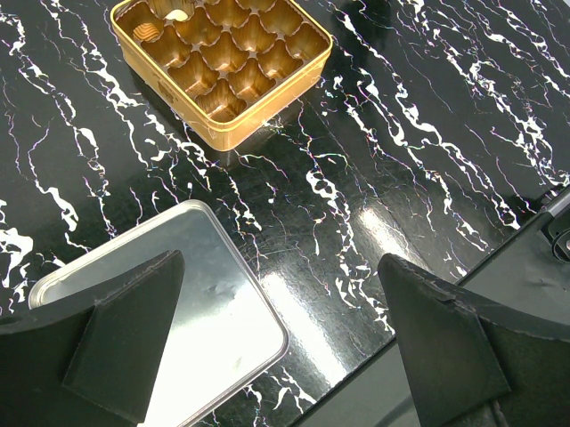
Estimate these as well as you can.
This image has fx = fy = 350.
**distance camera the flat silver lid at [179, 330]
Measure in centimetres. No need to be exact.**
The photo places the flat silver lid at [179, 330] at a depth of 33 centimeters.

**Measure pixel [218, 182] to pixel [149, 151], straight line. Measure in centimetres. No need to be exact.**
The direct distance between pixel [218, 182] and pixel [149, 151] works out to 8 centimeters.

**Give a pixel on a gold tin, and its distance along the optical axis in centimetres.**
[248, 125], 38 centimeters

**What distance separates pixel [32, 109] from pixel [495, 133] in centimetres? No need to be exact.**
The actual distance between pixel [32, 109] and pixel [495, 133] is close to 57 centimeters.

